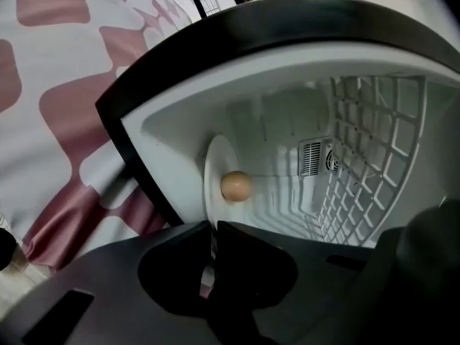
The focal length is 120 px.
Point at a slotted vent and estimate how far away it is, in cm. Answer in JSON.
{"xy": [310, 163], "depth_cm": 25.2}
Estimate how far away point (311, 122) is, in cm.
20.8
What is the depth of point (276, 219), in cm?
33.9
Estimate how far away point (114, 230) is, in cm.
7.9
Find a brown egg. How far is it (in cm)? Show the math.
Location: (235, 184)
Endpoints: (221, 186), (251, 186)
Apparent span = 251 - 221 = 30 px
Physical span ≈ 3.4 cm
Depth = focal length · physical span / apparent span = 120 · 3.4 / 30 = 13.6 cm
